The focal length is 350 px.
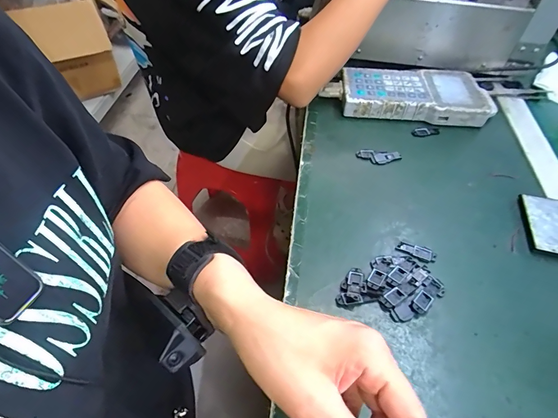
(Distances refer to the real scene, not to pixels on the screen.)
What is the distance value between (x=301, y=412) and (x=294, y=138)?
1.636 ft

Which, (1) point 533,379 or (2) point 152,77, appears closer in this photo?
(1) point 533,379

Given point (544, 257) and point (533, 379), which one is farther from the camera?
point (544, 257)

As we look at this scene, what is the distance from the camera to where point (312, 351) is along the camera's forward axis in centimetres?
19.4

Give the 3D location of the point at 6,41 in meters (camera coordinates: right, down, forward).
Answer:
(-0.165, -0.102, 0.214)

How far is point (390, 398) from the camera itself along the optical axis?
0.611 ft

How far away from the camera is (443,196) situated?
1.350 feet

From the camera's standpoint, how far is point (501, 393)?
0.907 feet

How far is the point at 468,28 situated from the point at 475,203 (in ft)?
0.94

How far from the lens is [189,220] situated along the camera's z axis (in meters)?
0.31

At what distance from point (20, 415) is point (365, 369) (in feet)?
0.58

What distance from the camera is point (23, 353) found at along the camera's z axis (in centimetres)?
17.6

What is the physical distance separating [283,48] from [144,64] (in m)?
0.38

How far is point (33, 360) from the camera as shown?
0.586ft

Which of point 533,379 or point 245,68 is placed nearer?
point 533,379

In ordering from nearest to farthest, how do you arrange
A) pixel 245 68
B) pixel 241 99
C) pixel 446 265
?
pixel 446 265 < pixel 245 68 < pixel 241 99

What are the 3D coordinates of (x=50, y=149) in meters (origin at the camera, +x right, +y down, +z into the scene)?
(-0.142, -0.037, 0.217)

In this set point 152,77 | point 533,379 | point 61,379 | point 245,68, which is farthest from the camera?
point 152,77

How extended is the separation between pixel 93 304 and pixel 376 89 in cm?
44.3

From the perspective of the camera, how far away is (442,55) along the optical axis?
0.56 meters

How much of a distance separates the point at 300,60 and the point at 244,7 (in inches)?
4.51

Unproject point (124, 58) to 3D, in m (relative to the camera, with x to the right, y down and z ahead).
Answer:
(-0.678, -0.663, 1.547)

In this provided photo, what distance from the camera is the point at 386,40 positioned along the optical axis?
0.57 metres
